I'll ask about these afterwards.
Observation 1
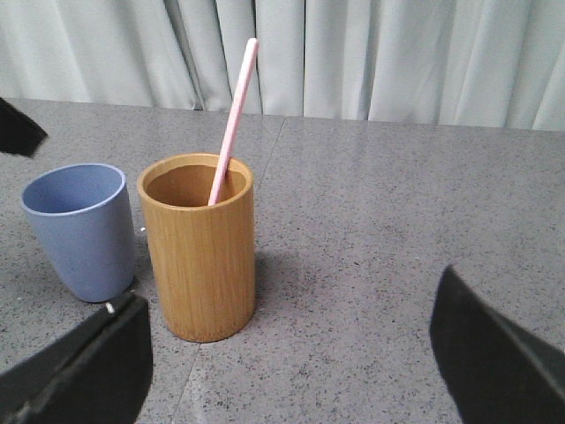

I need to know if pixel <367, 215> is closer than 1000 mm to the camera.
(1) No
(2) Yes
2
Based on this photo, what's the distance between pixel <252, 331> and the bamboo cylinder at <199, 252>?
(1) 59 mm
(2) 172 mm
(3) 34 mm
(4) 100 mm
4
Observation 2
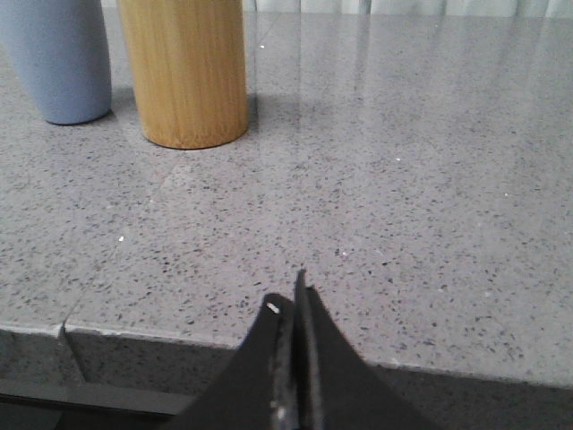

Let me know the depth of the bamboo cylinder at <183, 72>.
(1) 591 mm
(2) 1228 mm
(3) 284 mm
3
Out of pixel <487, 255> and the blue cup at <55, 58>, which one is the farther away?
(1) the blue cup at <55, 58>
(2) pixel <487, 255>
1
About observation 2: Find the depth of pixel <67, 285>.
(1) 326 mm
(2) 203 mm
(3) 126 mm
2
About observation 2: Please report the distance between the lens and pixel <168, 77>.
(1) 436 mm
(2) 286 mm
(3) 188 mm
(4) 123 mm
2
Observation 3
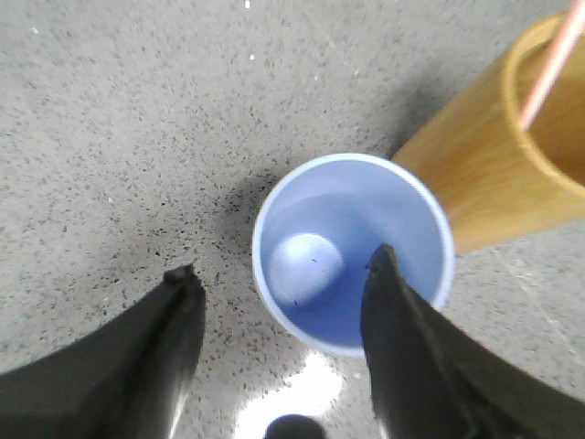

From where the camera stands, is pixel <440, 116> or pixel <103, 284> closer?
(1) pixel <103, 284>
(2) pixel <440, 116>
2
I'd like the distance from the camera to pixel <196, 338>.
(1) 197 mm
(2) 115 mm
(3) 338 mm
2
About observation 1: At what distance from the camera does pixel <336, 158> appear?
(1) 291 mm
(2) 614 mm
2
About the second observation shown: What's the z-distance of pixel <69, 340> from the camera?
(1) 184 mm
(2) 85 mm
1
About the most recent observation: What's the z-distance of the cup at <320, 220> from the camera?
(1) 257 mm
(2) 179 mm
1
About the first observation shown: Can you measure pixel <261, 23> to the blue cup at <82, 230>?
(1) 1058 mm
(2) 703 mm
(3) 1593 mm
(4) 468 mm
4
